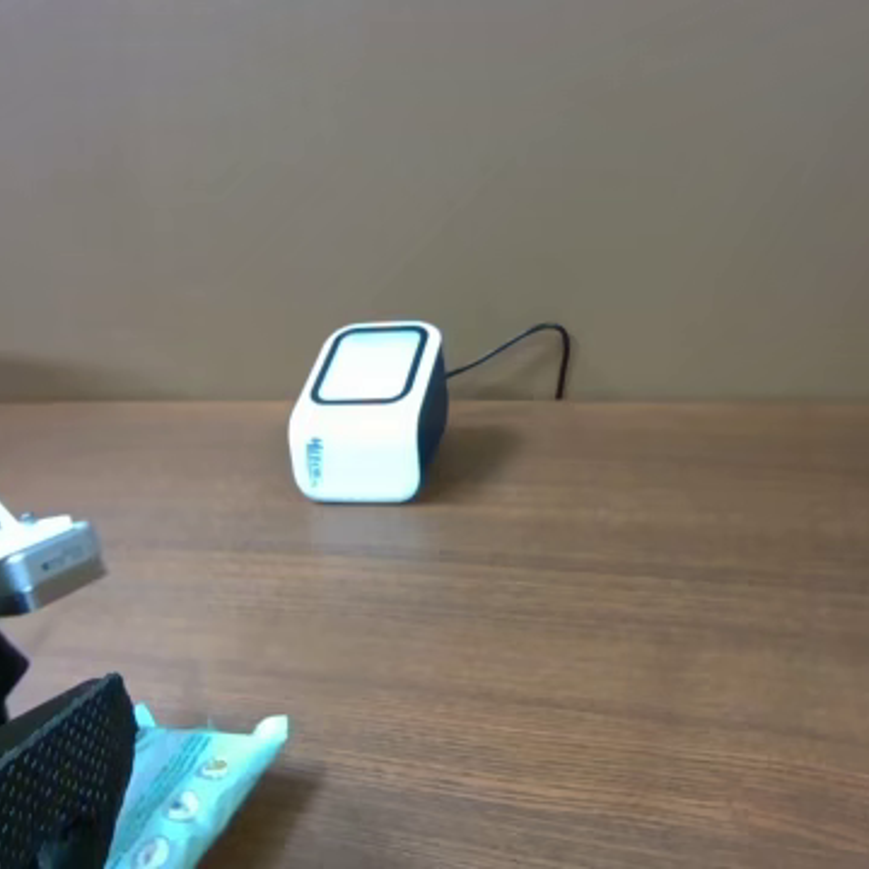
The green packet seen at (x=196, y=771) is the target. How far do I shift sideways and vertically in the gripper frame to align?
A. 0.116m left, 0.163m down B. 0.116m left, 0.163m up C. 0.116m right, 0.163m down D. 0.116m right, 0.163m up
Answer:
A.
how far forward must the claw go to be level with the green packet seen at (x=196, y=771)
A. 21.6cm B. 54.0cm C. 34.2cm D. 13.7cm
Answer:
D.
